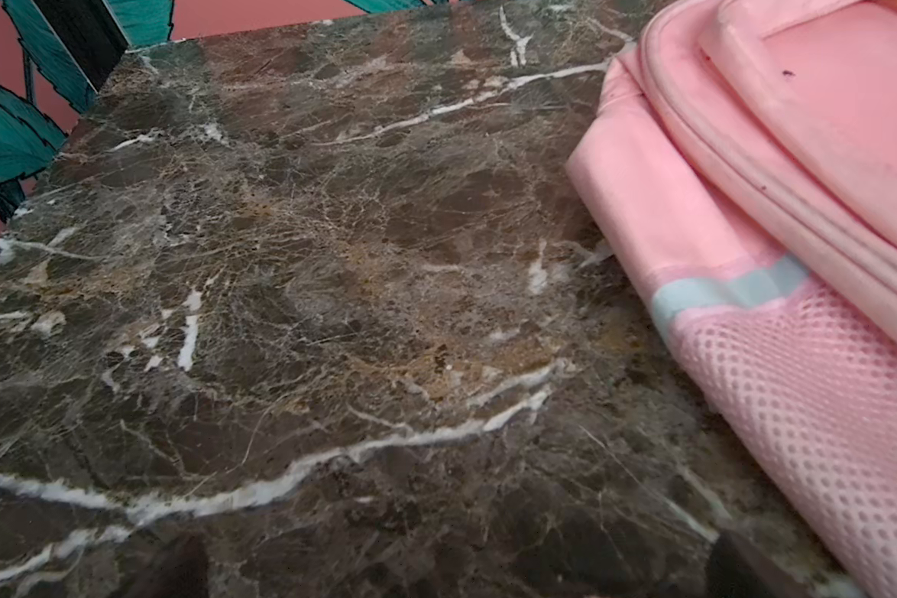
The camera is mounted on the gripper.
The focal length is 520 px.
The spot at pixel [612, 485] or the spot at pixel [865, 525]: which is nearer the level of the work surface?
spot at pixel [612, 485]
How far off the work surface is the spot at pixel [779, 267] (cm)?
3.8
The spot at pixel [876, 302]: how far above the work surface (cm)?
4.5
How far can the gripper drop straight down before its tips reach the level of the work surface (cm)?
6.7
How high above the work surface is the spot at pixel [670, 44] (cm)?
5.3
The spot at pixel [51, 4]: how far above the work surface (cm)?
3.6
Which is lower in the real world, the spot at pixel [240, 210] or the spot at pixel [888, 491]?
spot at pixel [240, 210]
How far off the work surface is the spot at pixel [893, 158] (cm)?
4.7
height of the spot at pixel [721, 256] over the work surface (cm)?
4.0
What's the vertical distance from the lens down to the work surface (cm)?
17.1
